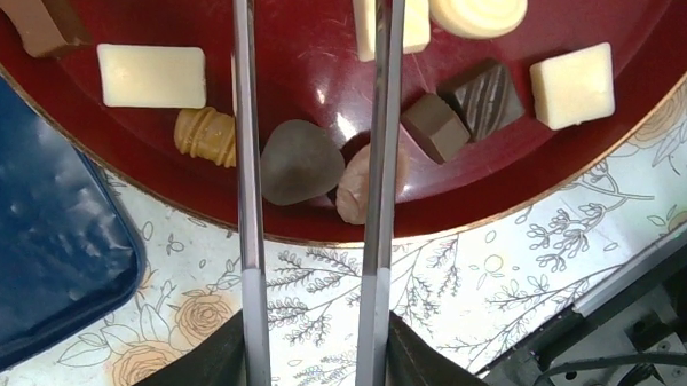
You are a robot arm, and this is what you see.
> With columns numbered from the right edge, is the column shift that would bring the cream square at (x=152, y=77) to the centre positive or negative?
Negative
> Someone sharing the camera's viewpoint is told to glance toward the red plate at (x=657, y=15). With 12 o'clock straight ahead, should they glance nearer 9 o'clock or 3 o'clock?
3 o'clock
